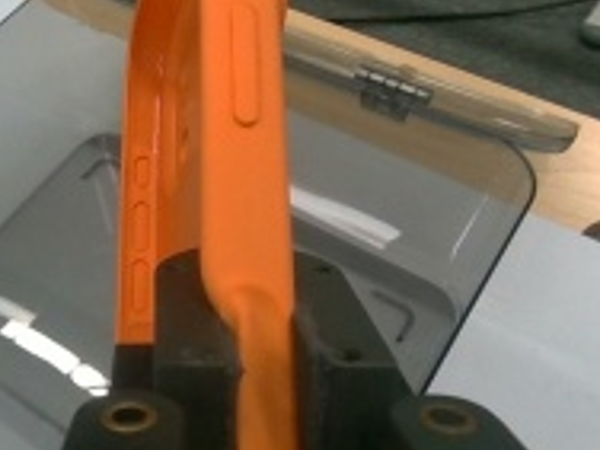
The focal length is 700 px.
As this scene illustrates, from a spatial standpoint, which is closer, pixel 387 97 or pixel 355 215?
pixel 387 97

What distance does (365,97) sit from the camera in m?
0.28

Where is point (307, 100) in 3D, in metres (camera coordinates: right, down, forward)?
(0.002, -0.071, 0.410)

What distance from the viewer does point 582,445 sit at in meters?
0.30

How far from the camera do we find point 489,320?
33.1cm

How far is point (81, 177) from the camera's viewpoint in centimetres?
36.9

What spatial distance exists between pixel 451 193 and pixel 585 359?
102 mm

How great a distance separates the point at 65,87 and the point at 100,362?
6.88 inches

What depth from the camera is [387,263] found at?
1.134 ft

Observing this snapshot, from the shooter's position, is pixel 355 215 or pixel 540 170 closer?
pixel 355 215

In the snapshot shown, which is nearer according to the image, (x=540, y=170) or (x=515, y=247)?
(x=515, y=247)

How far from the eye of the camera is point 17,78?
0.34 meters

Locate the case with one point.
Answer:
[205,164]

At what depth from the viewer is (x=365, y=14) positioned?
145.0 centimetres

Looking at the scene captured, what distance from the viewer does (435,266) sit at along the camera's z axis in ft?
1.13

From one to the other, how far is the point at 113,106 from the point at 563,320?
26.1 centimetres

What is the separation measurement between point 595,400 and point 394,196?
0.13 metres

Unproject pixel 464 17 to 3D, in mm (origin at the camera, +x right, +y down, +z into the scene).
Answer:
(304, -396, 1437)
